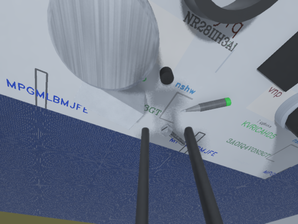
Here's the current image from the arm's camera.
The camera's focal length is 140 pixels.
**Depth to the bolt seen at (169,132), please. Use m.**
0.272 m

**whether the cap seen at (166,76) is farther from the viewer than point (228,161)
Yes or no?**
No

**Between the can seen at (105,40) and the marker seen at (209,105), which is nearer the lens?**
The can

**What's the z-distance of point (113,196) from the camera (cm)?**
248.1 cm

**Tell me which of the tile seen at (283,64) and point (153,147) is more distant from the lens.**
Point (153,147)

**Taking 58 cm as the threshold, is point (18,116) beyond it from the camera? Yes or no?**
Yes

